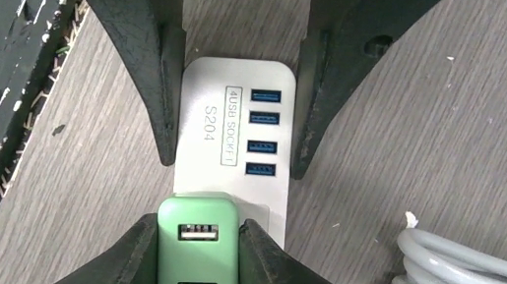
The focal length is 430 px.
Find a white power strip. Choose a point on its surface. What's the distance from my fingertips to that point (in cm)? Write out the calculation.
Where the fingertips would meet: pixel (196, 226), depth ≈ 14.9 cm
White power strip: pixel (223, 131), depth ≈ 18.0 cm
Ahead = object depth − fingertip depth = 18.0 − 14.9 = 3.1 cm
Right of the fingertips ≈ 1.1 cm
Down from the fingertips ≈ -3.7 cm
Straight-line distance = √(ahead² + right² + down²) = √(3.1² + 1.1² + (-3.7)²) = 5.0 cm
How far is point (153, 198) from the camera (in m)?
0.21
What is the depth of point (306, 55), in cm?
16.4
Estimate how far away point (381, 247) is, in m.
0.21
